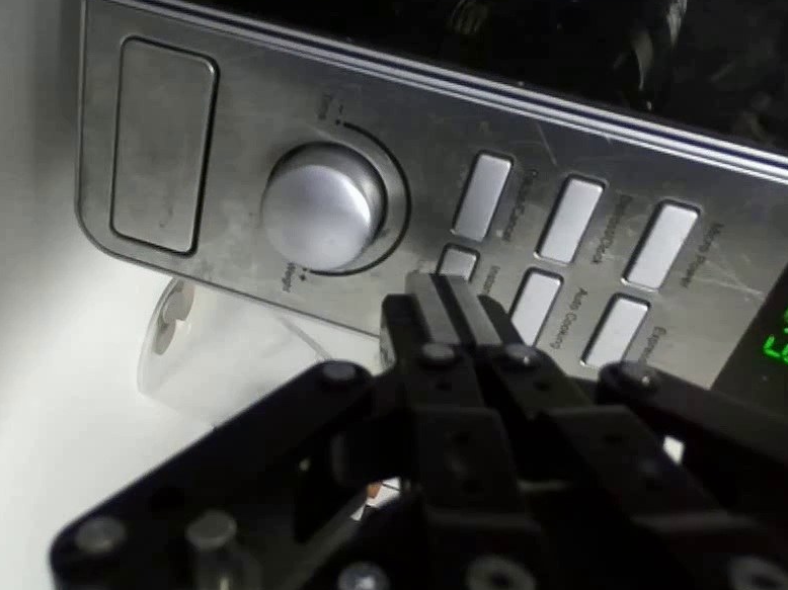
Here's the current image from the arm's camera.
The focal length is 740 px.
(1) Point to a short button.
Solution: (457, 261)
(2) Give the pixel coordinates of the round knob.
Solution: (321, 209)
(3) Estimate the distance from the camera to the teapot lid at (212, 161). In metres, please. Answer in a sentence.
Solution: The camera can't see the teapot lid from here.
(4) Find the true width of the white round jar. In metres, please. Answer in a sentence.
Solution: I don't see any white round jar in this image.
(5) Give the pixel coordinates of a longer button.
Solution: (534, 307)
